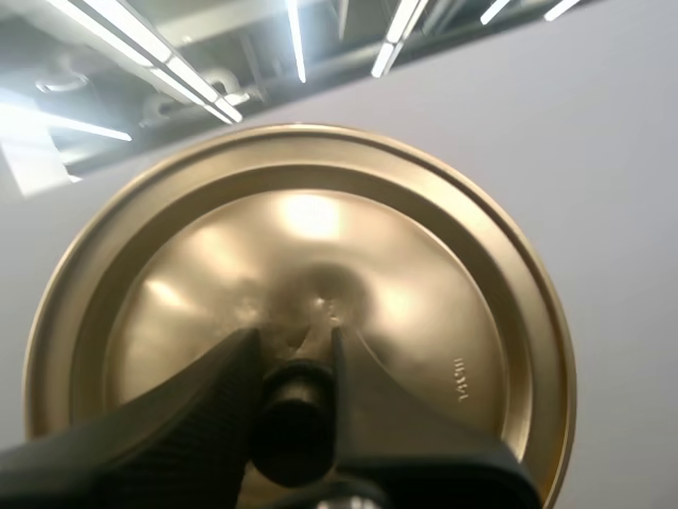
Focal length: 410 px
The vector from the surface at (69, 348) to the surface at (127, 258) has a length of 3 centimetres.
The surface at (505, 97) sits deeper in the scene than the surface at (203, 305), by 24 centimetres.
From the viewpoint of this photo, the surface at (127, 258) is 13 centimetres away.
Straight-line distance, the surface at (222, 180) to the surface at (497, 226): 9 centimetres.
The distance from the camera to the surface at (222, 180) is 13 centimetres.
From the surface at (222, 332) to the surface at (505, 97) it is 35 centimetres.
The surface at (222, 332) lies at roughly 13 centimetres from the camera.
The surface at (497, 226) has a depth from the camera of 13 centimetres.
